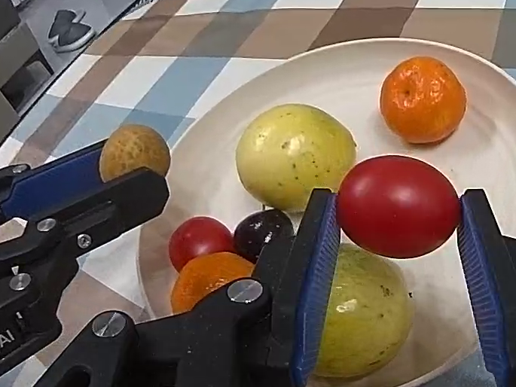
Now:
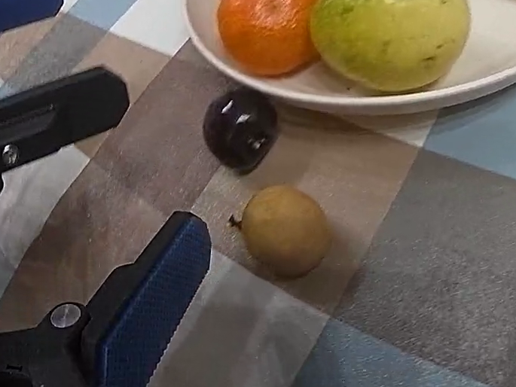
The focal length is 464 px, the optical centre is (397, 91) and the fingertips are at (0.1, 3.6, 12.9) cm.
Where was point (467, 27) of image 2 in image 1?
[406, 323]
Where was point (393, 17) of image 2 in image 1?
[336, 340]
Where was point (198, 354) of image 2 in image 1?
out of view
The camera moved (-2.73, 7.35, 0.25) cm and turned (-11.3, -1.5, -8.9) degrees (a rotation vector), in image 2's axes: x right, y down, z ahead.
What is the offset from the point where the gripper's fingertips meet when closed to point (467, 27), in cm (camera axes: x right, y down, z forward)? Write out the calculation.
In image 1: (406, 323)
Lens distortion: too large to triangulate
Estimated depth ≈ 16.6 cm
Right of the camera = (x − centre x) × depth ÷ focal length = (467 − 397) × 16.6 ÷ 464 = 2.5 cm
Down from the camera = (y − centre y) × depth ÷ focal length = (27 − 91) × 16.6 ÷ 464 = -2.3 cm
Offset = (right, down, depth) − fingertips = (2.5, -2.3, 16.6) − (0.1, 3.6, 12.9) = (2.4, -5.9, 3.7) cm
Would closing now pinch that exact spot? no
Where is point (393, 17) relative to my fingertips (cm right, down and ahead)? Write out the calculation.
In image 1: (336, 340)
Lens distortion: too large to triangulate
Estimated depth ≈ 15.2 cm
Right of the camera = (x − centre x) × depth ÷ focal length = (393 − 397) × 15.2 ÷ 464 = -0.1 cm
Down from the camera = (y − centre y) × depth ÷ focal length = (17 − 91) × 15.2 ÷ 464 = -2.4 cm
Offset = (right, down, depth) − fingertips = (-0.1, -2.4, 15.2) − (0.1, 3.6, 12.9) = (-0.2, -6.0, 2.3) cm
Would closing now pinch that exact spot? no
